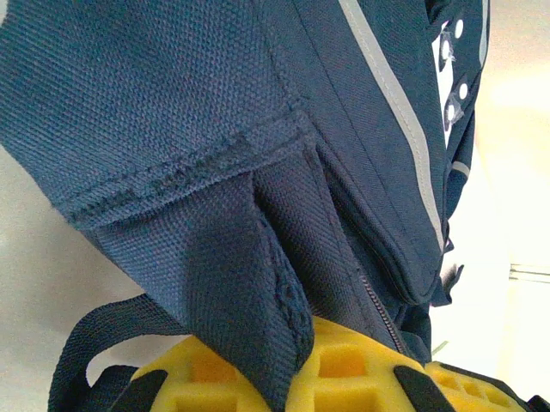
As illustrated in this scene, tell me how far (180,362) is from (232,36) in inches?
2.45

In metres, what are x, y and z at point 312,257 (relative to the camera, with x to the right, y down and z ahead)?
(0.009, 0.012, 0.080)

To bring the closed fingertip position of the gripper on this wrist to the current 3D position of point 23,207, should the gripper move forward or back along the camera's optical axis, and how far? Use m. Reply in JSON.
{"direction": "forward", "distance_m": 0.031}

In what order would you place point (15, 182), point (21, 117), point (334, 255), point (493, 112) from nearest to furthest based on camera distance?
point (21, 117) < point (334, 255) < point (15, 182) < point (493, 112)

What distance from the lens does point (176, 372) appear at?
0.062 m

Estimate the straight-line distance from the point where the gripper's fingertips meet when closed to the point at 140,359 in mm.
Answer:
97

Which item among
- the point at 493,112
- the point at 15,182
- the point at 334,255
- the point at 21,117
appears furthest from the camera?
the point at 493,112

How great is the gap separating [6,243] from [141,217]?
0.094 metres

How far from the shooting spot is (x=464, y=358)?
1.734ft

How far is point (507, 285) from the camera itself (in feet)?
2.521

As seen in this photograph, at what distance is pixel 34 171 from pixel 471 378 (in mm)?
200

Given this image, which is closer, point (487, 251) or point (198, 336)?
point (198, 336)

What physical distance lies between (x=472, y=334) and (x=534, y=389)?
268 millimetres

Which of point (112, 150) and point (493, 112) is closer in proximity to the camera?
point (112, 150)

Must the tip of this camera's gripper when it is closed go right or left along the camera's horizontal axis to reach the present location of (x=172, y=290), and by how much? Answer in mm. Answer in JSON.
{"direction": "left", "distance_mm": 22}

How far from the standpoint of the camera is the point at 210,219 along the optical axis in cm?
6.3

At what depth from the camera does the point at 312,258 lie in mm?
80

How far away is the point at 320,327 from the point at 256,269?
0.029 meters

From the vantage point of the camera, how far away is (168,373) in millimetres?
62

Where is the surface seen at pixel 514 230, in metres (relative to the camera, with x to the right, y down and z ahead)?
(0.502, 0.052, 0.702)

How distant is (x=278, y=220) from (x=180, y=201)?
0.88 inches

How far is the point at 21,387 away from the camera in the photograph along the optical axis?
12.4 centimetres

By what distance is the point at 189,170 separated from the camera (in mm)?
61

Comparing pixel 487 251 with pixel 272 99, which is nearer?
pixel 272 99

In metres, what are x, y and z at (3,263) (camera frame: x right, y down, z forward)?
(-0.098, 0.021, 0.120)

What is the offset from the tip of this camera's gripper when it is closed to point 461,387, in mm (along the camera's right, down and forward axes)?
(86, 51, 64)

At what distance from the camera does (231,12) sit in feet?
0.197
